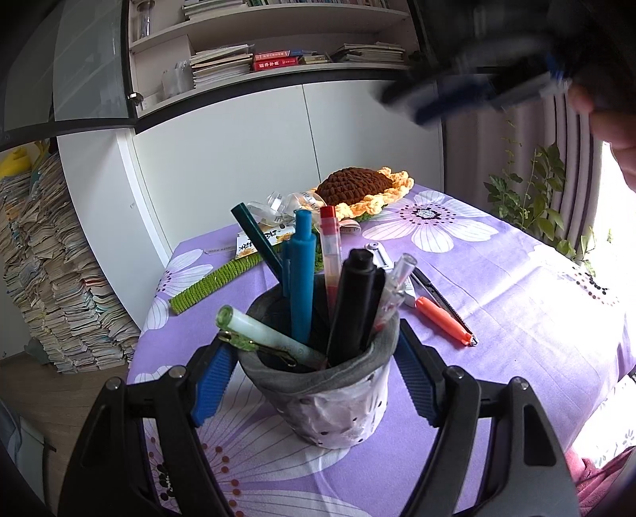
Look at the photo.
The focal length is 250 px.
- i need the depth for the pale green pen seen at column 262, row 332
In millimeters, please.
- 93 mm
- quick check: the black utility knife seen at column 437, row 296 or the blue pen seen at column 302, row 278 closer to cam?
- The blue pen
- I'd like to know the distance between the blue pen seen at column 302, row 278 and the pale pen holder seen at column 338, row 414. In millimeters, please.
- 61 mm
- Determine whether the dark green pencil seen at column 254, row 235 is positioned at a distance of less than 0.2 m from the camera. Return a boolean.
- True
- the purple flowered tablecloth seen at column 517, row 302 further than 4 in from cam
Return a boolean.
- True
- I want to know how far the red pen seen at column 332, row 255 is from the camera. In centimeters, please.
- 10.8 cm
